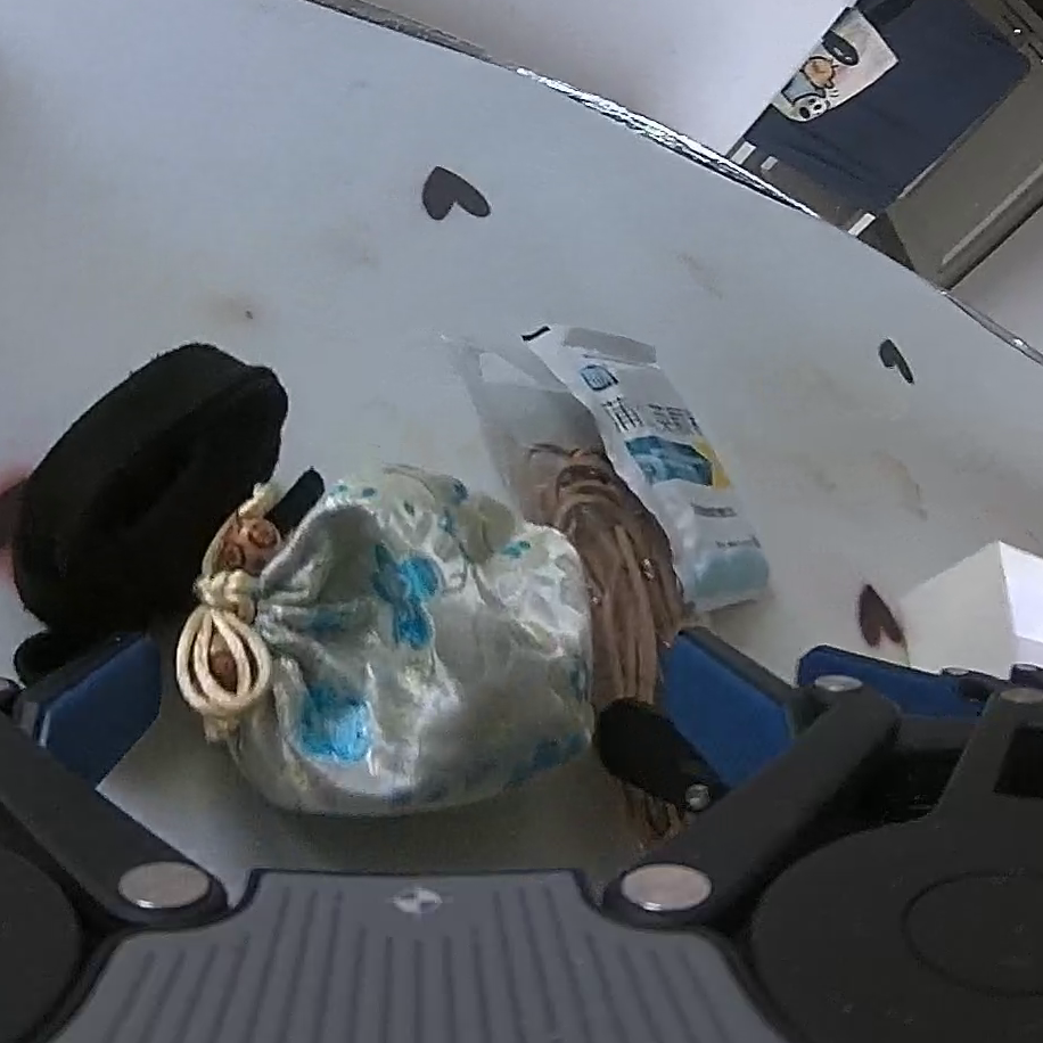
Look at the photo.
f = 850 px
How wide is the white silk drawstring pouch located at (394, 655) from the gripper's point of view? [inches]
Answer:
3.0 in
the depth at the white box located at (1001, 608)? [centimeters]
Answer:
23.8 cm
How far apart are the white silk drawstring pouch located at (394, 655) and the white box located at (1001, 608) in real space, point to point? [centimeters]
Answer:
22.4 cm
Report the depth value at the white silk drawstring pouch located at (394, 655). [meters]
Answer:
0.150 m
